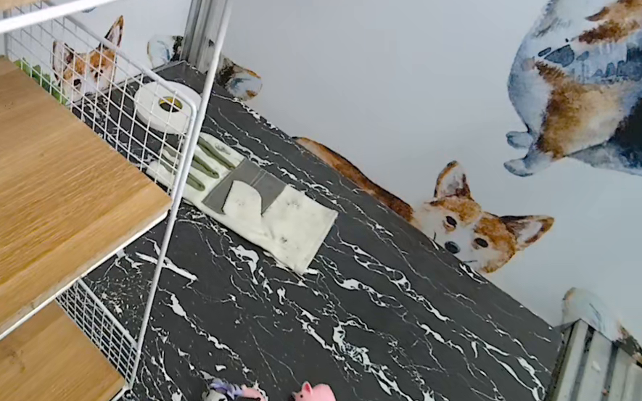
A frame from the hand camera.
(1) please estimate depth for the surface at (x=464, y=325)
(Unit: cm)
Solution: about 72.1cm
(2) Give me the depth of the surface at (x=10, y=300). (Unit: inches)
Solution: about 8.6in
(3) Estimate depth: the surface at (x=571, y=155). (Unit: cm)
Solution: about 73.6cm
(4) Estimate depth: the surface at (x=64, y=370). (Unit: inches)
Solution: about 17.0in
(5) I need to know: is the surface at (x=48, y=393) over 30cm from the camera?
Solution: yes
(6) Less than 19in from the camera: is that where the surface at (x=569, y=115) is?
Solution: no
